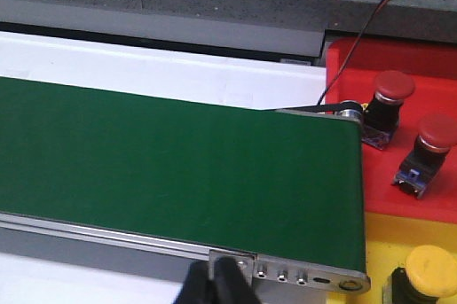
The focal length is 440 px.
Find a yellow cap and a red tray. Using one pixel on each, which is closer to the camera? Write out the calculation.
Yellow cap: pixel (434, 271), depth: about 29.3 cm
Red tray: pixel (455, 78), depth: about 52.5 cm
Compare the depths: 29.3 < 52.5
Closer to the camera: yellow cap
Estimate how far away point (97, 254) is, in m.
0.387
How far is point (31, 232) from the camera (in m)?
0.338
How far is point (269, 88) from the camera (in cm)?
52.7
